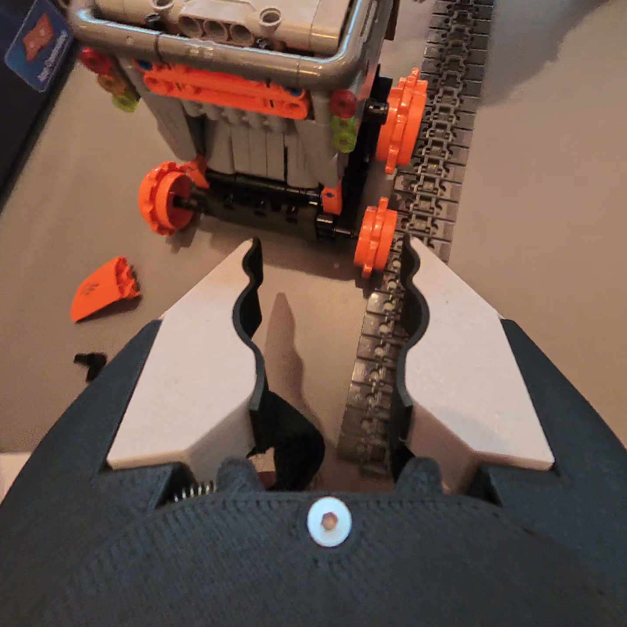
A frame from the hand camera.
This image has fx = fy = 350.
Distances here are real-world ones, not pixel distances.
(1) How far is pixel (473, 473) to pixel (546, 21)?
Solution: 28.8 centimetres
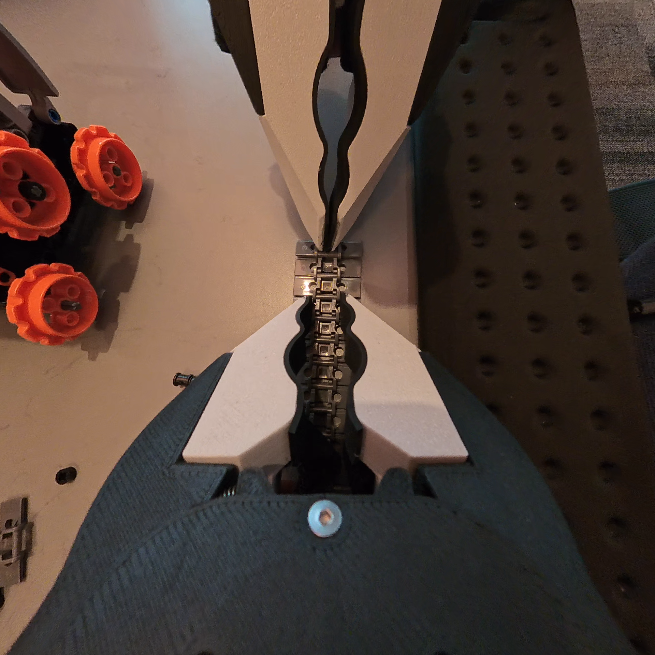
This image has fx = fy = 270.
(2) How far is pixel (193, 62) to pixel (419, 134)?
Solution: 16.7 centimetres
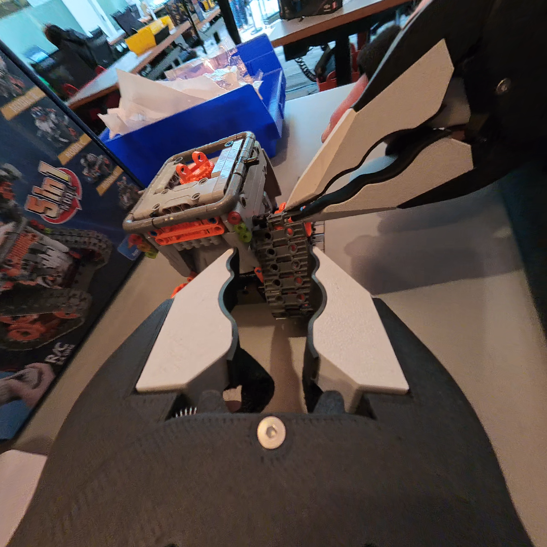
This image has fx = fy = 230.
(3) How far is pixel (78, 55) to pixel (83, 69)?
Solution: 12.7 centimetres
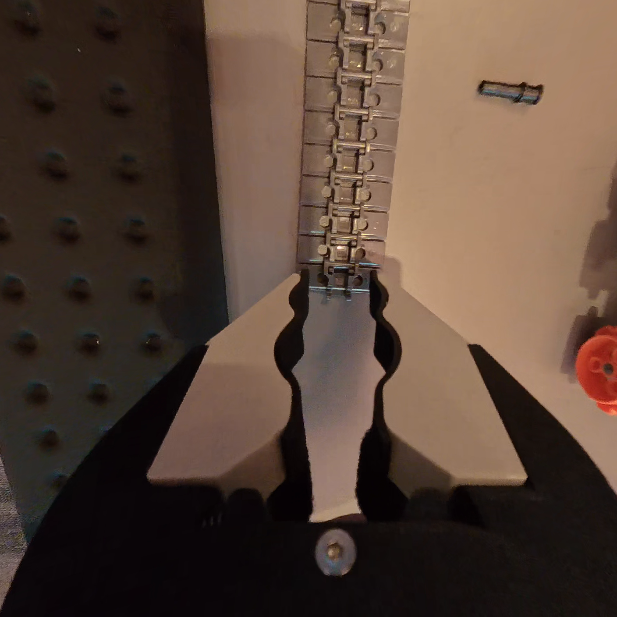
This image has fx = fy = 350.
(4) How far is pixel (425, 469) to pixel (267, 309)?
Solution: 6.3 centimetres
